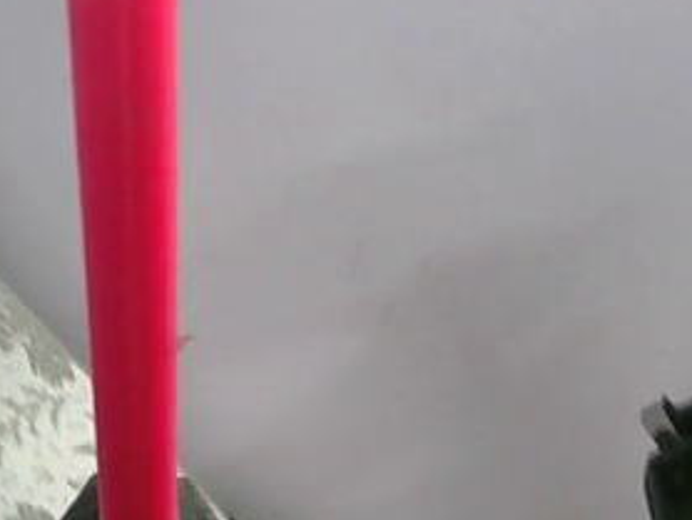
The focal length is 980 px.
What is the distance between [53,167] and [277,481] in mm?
310

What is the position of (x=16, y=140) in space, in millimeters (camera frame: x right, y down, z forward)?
(-227, -84, 661)

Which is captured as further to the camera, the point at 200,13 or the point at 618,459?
the point at 618,459

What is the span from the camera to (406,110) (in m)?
0.661

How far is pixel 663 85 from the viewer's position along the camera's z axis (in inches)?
25.93

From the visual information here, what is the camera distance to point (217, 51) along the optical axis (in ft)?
2.106

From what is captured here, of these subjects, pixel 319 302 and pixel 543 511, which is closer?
pixel 319 302

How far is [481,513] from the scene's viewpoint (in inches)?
32.12

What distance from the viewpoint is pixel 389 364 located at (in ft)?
2.437

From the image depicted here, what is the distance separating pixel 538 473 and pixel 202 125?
38.3 cm

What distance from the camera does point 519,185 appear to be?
68.4 cm

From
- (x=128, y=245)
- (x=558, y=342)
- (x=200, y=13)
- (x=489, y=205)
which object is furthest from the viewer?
(x=558, y=342)

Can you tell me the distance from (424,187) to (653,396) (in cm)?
24.4

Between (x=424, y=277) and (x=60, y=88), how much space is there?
282 millimetres

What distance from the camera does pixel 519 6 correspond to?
0.636 meters

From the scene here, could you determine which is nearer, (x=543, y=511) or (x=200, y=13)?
(x=200, y=13)

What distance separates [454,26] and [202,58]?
0.514ft

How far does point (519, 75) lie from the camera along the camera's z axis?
652mm

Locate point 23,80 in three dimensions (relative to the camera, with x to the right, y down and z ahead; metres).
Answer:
(-0.216, -0.122, 0.647)

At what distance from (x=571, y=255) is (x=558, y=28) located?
0.154m

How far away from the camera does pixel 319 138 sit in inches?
26.20

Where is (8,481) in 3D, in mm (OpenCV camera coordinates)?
(-195, 128, 537)

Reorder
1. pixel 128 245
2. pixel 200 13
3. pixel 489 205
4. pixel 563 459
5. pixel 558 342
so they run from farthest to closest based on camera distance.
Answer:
pixel 563 459, pixel 558 342, pixel 489 205, pixel 200 13, pixel 128 245
